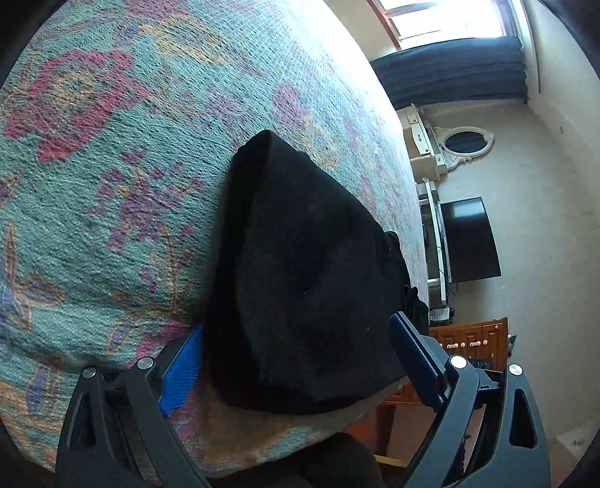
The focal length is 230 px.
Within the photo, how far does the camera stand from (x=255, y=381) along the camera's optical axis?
0.323 feet

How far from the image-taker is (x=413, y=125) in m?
2.371

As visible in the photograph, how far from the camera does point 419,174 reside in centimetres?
234.2

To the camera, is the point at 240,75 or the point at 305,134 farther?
the point at 305,134

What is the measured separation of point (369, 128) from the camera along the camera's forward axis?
498mm

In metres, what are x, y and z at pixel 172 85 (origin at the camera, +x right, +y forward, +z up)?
(-0.078, 0.095, 0.101)

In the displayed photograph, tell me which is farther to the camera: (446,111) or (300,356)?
(446,111)

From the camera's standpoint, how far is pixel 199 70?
0.112m

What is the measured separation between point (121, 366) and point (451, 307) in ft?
7.324

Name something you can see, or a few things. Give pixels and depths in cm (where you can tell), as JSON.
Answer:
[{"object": "wooden cabinet", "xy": [468, 341], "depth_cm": 131.7}, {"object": "dark television", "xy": [468, 241], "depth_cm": 172.7}, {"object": "floral bedspread", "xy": [94, 169]}, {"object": "white oval mirror", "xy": [465, 144]}, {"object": "black pants", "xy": [300, 269], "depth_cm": 13.8}]

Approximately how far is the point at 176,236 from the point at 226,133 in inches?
3.04

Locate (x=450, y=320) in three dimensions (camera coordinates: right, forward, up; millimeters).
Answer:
(1346, 1698, -617)

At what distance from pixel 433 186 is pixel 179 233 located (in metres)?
2.671

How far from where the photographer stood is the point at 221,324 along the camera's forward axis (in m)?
0.100

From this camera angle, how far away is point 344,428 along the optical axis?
0.199 metres

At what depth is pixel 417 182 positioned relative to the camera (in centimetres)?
237.2

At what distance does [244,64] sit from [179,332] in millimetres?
215

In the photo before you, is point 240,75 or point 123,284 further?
point 240,75
